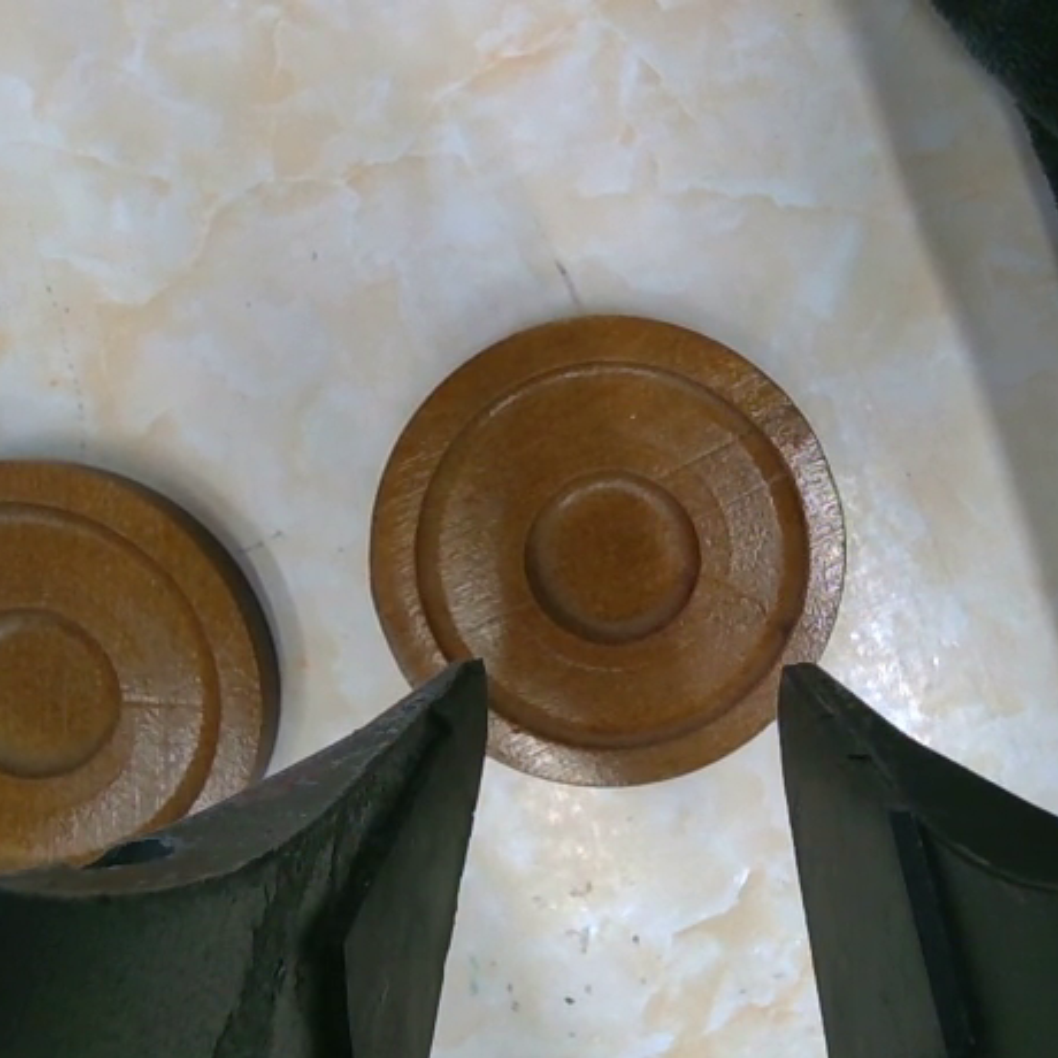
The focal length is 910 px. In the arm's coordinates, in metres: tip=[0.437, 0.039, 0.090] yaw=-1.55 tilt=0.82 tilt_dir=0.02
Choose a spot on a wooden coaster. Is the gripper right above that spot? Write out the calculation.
Wooden coaster: at (606, 511)
Going straight down, the gripper lands at: (635, 631)
Offset right in the picture ≈ -0.007 m
Offset up in the picture ≈ 0.028 m
Picture right, in the arm's axes = (cos(yaw), sin(yaw)) = (cos(-1.55), sin(-1.55)) = (0.021, -1.000)
Picture up, in the arm's axes = (-sin(yaw), cos(yaw)) = (1.000, 0.021)
Move = offset right × picture right + offset up × picture up = -0.007 × (0.021, -1.000) + 0.028 × (1.000, 0.021) = (0.028, 0.008) m
Goal = tip + move = (0.437, 0.039) + (0.028, 0.008) = (0.465, 0.047) m
Length of the move = √(0.028² + 0.008²) = 0.029 m
Lined up (within 0.02 m)? 0.029 ≥ 0.02, so no
